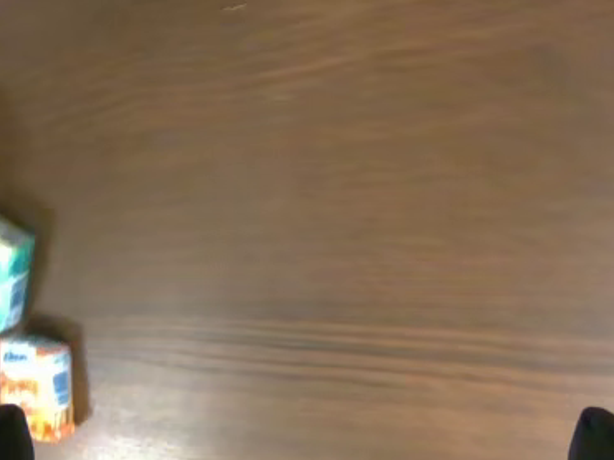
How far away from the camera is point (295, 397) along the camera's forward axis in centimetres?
33.0

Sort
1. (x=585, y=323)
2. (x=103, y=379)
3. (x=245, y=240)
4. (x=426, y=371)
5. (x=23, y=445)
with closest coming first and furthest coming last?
(x=23, y=445) < (x=585, y=323) < (x=426, y=371) < (x=245, y=240) < (x=103, y=379)

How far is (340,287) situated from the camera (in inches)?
12.01

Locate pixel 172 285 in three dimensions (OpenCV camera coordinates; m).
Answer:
(-0.088, 0.037, 0.352)

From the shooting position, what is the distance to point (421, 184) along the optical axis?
27.8cm

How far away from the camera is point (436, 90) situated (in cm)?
26.7

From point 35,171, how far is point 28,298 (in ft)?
0.33

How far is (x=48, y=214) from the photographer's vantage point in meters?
0.38

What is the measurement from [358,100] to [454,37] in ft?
0.18

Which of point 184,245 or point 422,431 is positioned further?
point 184,245

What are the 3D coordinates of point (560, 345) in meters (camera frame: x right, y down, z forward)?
(0.124, 0.057, 0.265)

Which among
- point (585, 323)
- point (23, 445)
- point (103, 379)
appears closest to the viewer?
point (23, 445)

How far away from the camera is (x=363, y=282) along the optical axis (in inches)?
11.77

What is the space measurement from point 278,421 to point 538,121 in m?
0.23

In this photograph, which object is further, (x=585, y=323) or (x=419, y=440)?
(x=419, y=440)

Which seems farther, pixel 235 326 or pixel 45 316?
pixel 45 316

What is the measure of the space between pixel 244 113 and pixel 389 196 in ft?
0.32

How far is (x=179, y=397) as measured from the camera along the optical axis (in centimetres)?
36.7

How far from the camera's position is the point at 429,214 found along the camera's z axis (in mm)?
279

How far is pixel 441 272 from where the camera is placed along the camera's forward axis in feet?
0.92

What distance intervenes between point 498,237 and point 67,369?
321mm

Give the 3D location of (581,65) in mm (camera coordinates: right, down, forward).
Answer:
(122, -73, 241)

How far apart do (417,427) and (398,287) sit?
82mm
